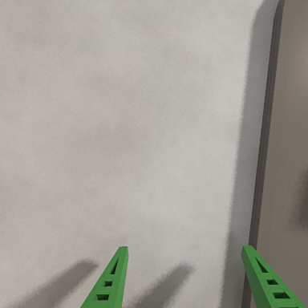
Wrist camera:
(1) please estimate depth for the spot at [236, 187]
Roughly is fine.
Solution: about 13 cm
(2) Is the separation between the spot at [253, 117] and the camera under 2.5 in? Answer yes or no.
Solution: no
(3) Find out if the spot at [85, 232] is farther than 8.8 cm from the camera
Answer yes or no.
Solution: yes
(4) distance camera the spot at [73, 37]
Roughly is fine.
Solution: about 13 cm
